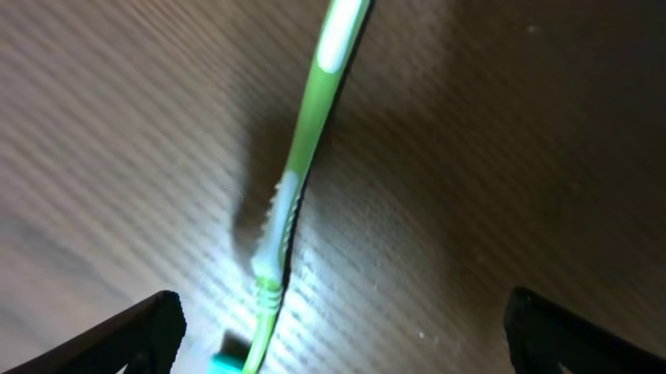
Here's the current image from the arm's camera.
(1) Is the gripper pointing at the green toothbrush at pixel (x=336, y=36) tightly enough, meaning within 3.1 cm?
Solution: No
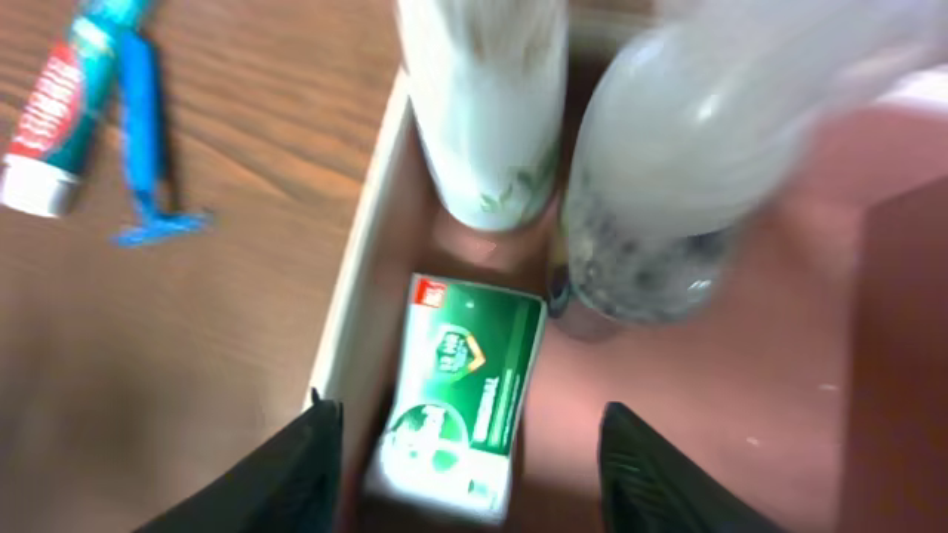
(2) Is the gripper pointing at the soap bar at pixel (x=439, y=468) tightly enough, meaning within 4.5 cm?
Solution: No
